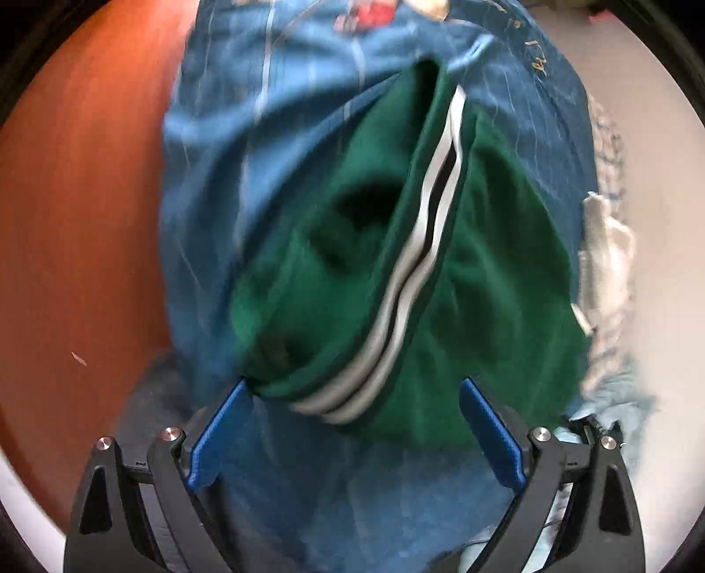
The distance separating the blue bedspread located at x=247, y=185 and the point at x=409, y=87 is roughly 5.1 inches.
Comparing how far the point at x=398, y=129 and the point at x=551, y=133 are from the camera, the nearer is the point at x=398, y=129.
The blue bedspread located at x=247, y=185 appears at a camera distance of 6.0 inches.
